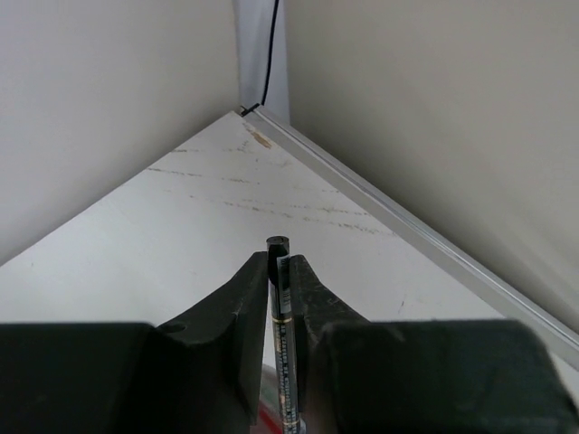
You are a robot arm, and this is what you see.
**How far am I from the thin dark grey pen, measured at the fingertips?**
8 mm

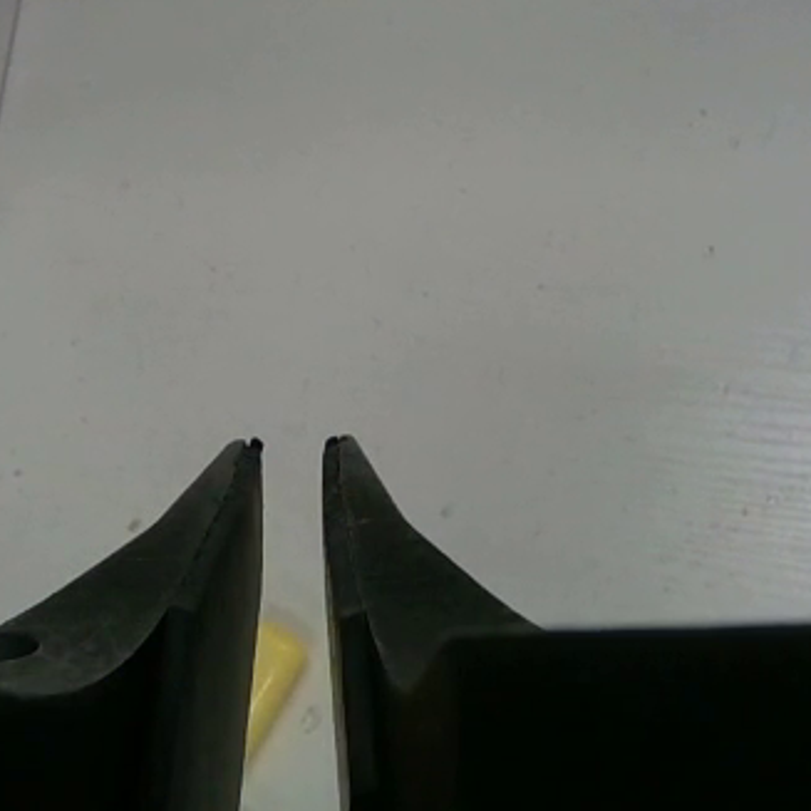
**How far am I from the yellow highlighter, measured at the fingertips?
Options: 200 mm | 332 mm**
200 mm

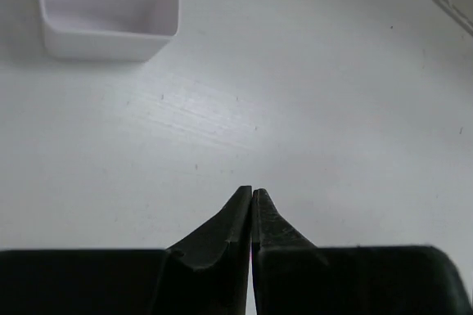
**How far am I from the container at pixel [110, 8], measured at the fingertips?
Options: 49 mm | 107 mm | 234 mm | 22 mm**
234 mm

